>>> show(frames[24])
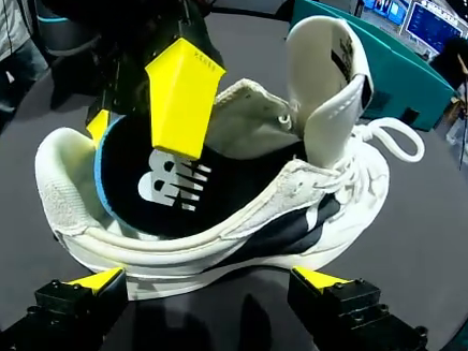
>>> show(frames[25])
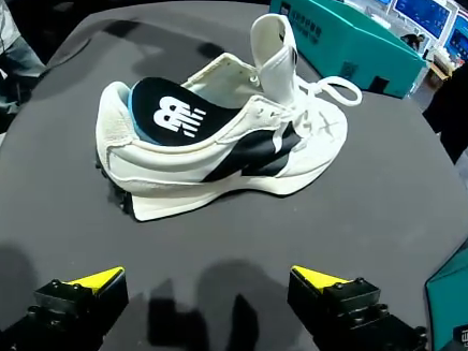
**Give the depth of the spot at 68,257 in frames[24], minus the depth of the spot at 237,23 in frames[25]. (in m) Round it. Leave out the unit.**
-0.40

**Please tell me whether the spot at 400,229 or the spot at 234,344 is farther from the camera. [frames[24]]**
spot at 400,229

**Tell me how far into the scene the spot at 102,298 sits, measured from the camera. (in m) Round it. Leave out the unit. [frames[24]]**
0.07

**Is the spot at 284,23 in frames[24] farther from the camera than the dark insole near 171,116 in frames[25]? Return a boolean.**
true

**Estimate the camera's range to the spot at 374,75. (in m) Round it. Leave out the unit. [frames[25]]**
0.40

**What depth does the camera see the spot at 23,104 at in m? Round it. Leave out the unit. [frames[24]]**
0.26

